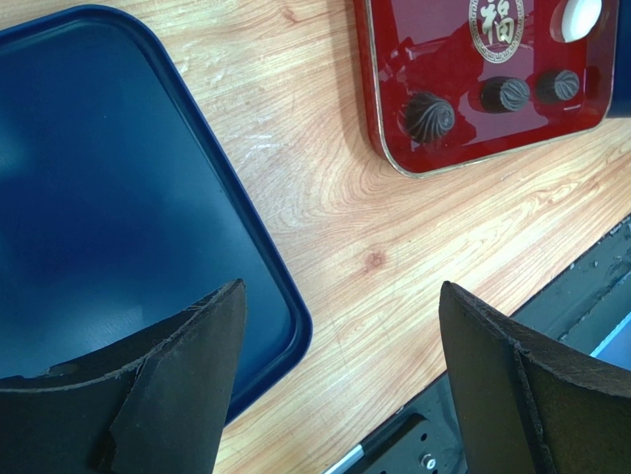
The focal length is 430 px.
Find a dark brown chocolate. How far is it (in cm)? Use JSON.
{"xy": [430, 112], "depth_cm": 24.5}
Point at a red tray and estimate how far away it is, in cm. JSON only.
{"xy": [430, 51], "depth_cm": 25.4}
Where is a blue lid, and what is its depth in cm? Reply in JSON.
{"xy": [89, 218], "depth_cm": 17.5}
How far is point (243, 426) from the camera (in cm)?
23.7
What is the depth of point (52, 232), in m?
0.169
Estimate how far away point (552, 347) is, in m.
0.090
